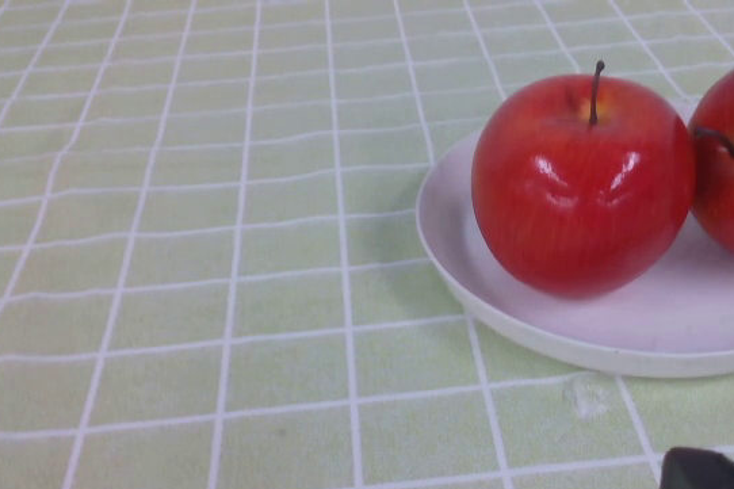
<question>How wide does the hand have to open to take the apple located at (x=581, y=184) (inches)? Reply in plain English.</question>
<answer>That'd be about 3.1 inches.</answer>
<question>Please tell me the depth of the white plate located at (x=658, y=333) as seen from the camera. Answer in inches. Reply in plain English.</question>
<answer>Depth: 12.0 inches.</answer>
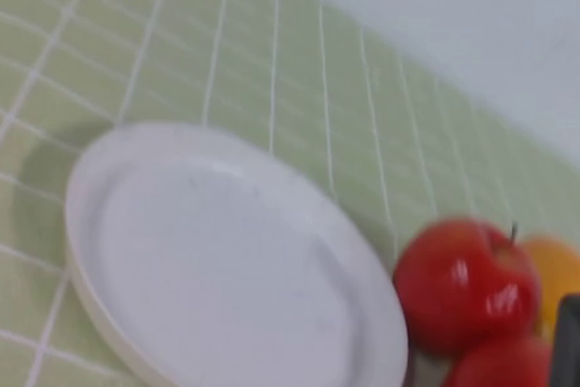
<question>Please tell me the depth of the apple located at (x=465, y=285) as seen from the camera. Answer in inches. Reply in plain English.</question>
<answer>Depth: 15.8 inches.</answer>
